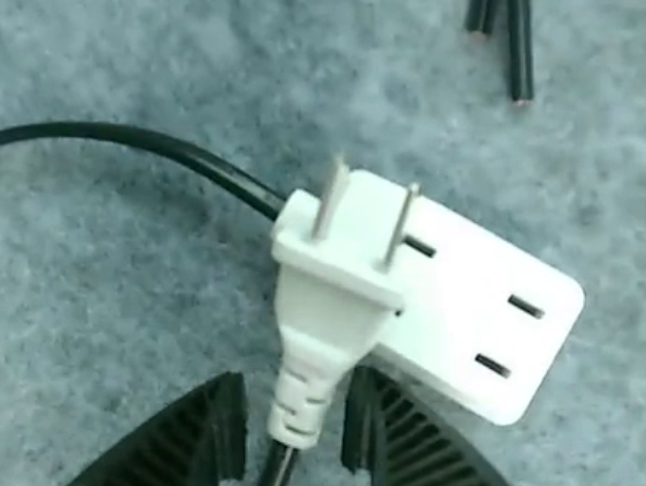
From the look of it, the plug seen at <328, 298> is 0.109 m from the camera.
Comparing the spot at pixel <105, 123> and the spot at pixel <340, 336>, the more distant object is the spot at pixel <105, 123>.
Straight-line distance, the spot at pixel <105, 123> to the plug seen at <328, 298>: 0.066 m.
The camera sees the tabletop seen at <37, 29> at a depth of 0.145 m.
From the lens, the spot at pixel <200, 78> is about 0.142 m away.
The distance between the lens and the spot at pixel <448, 485> is 0.095 m.
Measured point to point, the spot at pixel <13, 158> and the spot at pixel <480, 159> are 0.101 m apart.
Measured from the camera, the spot at pixel <66, 353> is 0.142 m away.
